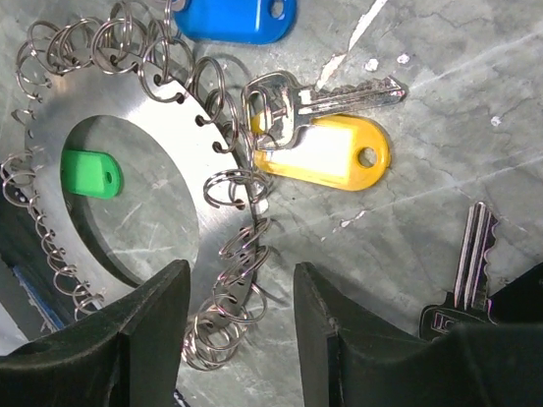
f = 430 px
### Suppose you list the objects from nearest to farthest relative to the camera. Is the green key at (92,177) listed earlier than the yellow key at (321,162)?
no

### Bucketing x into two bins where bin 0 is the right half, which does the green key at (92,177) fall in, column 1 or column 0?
column 1

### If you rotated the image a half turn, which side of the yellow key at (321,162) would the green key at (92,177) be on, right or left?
right

